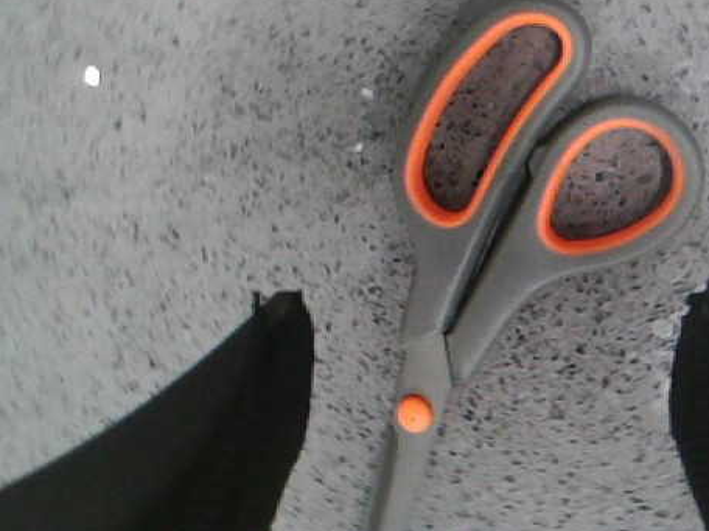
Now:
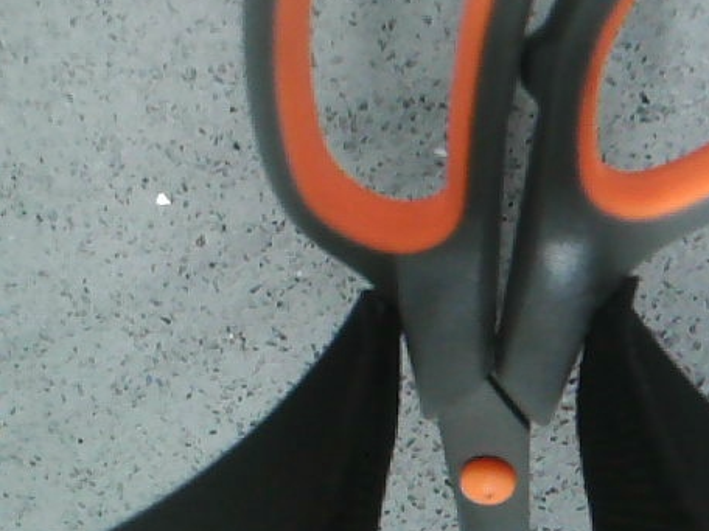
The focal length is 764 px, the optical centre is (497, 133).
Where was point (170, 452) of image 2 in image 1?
[42, 322]
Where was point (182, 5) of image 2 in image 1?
out of view
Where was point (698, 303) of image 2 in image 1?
[571, 285]
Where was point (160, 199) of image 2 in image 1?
[91, 78]
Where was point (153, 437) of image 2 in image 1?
[29, 304]
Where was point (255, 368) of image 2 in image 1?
[145, 259]
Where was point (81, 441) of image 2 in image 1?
out of view
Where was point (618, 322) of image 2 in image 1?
on the gripper
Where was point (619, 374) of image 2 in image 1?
on the gripper
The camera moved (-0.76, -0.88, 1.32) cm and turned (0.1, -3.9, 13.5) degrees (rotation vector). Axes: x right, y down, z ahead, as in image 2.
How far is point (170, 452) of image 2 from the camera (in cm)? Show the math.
Same point in image 1: (42, 322)
Lens distortion: small
Without the rotation = (42, 322) rotated by (-0.1, 3.9, -13.5) degrees = (163, 408)
Parallax in y = 408 − 452 = -44 px
Pixels from centre = 408 − 133 = 275 px
Depth = (focal length × move down − pixels from centre × move ahead) ÷ parallax = (764 × (-0.88) − 275 × 1.32) ÷ (-44) = (-672.32 − 363) ÷ (-44) = -1035.32 ÷ (-44) = 23.5 cm
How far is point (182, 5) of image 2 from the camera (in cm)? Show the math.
Same point in image 1: out of view, so can't triangulate
Depth ≈ 22.2 cm
